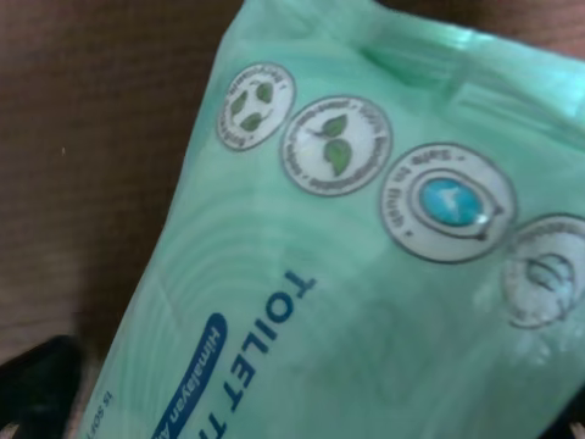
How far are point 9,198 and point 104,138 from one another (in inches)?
1.10

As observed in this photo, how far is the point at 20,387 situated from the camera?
0.070m

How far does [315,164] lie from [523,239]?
0.027m

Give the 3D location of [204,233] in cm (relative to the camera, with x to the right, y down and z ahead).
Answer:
(-1.4, 0.2, 6.1)

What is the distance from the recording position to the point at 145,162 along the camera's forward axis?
9.0 cm

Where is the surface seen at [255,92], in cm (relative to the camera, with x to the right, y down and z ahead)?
(-0.6, -2.0, 6.2)

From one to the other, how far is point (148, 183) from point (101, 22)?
36 mm

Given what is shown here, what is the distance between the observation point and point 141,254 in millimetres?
95

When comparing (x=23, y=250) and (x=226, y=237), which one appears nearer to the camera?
(x=226, y=237)

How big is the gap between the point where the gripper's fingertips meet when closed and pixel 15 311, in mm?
65

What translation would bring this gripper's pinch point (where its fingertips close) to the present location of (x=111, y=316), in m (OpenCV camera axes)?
(-0.039, -0.009, 0.004)

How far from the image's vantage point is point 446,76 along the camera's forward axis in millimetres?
58

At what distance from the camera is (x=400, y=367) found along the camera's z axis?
48 millimetres

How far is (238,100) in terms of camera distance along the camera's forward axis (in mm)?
63

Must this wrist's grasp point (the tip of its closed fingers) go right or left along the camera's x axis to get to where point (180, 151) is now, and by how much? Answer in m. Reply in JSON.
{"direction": "left", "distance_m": 0.019}

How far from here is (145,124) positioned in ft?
0.288

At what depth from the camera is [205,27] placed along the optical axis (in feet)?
0.275

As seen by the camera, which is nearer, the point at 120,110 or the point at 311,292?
the point at 311,292

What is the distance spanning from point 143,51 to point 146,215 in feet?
0.121

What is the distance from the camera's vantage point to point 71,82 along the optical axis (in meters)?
0.084

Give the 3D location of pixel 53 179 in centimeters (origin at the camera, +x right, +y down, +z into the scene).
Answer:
(-5.6, -0.9, 8.9)

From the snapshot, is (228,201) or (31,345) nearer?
(228,201)

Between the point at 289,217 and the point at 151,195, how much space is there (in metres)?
0.051
